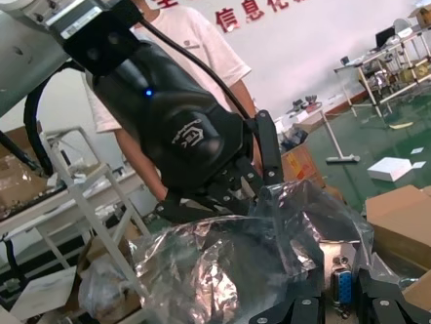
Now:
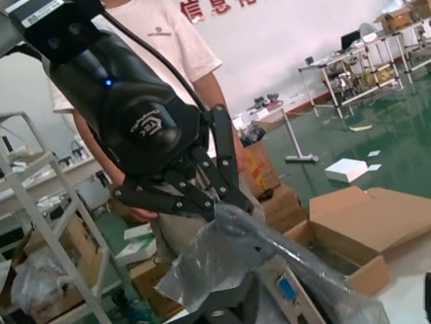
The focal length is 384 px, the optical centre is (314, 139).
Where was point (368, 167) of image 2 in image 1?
[412, 165]
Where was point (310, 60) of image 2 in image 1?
[345, 59]
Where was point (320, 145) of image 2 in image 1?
[360, 145]
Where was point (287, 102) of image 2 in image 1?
[325, 104]
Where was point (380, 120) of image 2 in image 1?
[420, 116]
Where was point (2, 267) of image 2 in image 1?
[67, 274]
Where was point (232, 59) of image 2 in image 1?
[266, 64]
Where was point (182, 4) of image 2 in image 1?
[218, 13]
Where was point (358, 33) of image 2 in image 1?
[392, 30]
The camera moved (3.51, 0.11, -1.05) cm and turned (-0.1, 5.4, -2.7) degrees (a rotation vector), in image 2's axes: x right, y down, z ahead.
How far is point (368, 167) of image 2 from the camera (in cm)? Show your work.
Same point in image 1: (412, 165)
Lens distortion: small
Without the rotation = (412, 165) rotated by (0.1, -5.4, 2.7) degrees = (373, 167)
Disparity in x = 373 - 368 = 5 px, too small to triangulate
Depth ~ 280.4 cm
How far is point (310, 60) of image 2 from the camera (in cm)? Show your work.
Same point in image 1: (345, 59)
Lens distortion: small
Without the rotation = (345, 59) rotated by (0.1, -5.4, 2.7) degrees = (312, 59)
Disparity in x = 312 - 310 = 2 px, too small to triangulate
Depth ~ 497.2 cm
